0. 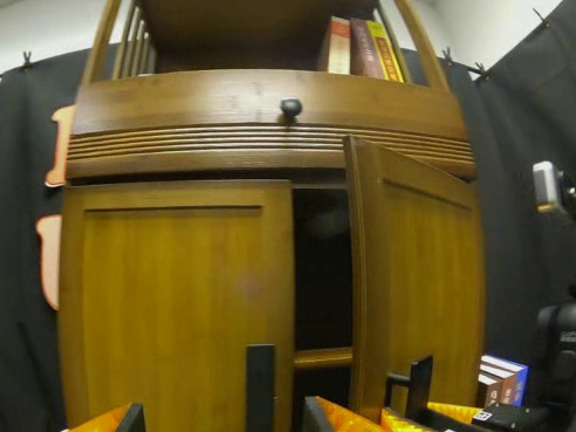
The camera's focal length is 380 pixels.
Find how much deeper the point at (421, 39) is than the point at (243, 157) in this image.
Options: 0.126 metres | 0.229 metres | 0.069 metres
0.229 metres
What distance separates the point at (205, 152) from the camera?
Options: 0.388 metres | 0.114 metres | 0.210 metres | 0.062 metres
0.388 metres
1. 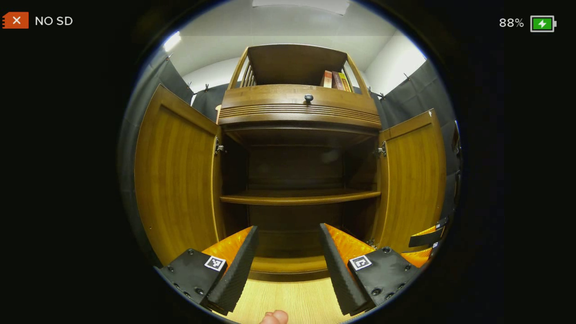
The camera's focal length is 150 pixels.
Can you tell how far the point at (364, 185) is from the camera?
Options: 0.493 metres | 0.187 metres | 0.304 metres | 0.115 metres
0.493 metres
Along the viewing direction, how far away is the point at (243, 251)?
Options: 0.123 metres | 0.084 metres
0.084 metres
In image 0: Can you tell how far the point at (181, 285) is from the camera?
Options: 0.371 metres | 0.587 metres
0.371 metres
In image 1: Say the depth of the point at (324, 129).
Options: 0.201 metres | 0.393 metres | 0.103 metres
0.393 metres
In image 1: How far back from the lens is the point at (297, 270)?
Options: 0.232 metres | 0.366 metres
0.366 metres
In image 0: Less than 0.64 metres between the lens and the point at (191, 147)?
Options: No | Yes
Yes
